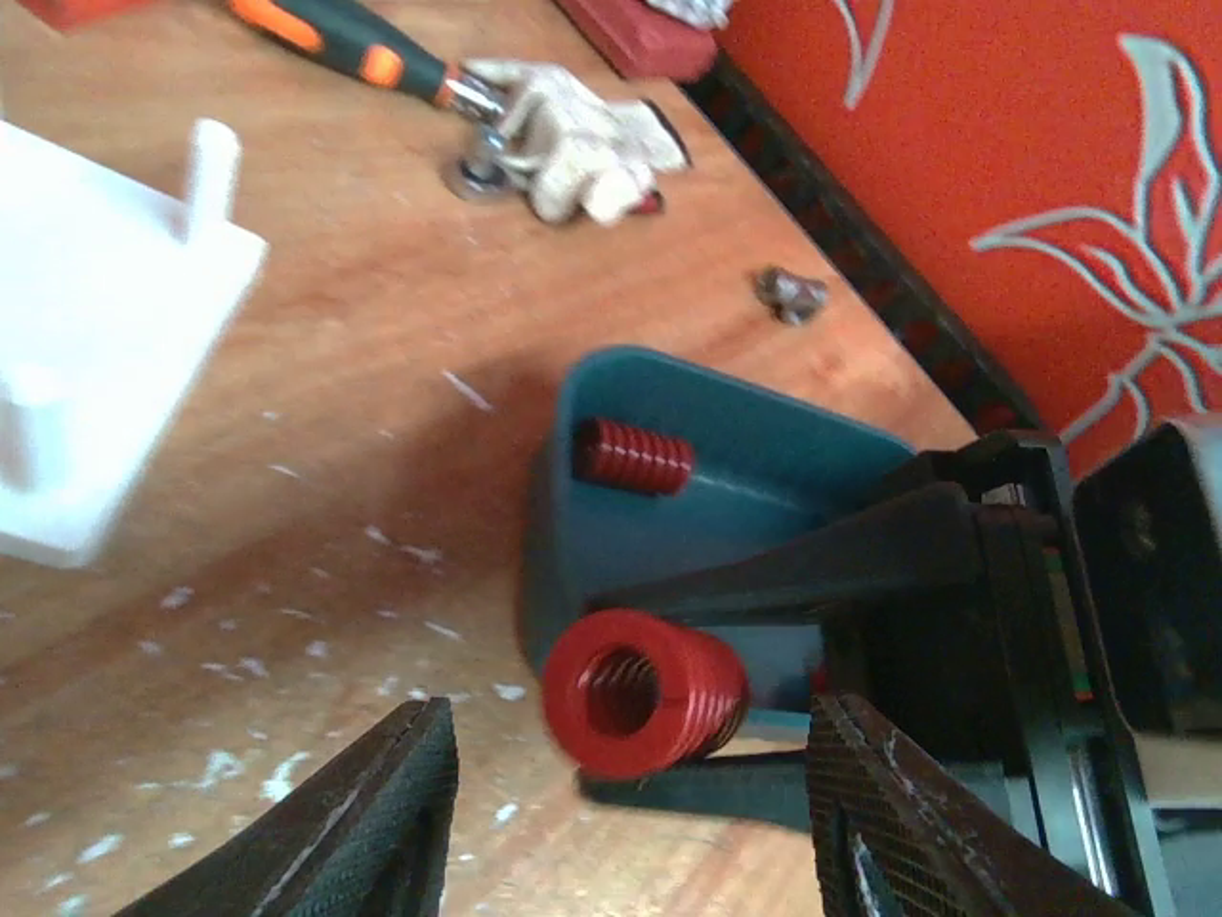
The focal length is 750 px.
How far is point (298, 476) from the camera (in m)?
0.296
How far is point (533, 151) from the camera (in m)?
0.446
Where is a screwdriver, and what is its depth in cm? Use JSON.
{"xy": [346, 37], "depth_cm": 40.3}
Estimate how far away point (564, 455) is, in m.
0.283
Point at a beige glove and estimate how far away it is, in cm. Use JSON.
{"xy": [587, 153], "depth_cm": 43.8}
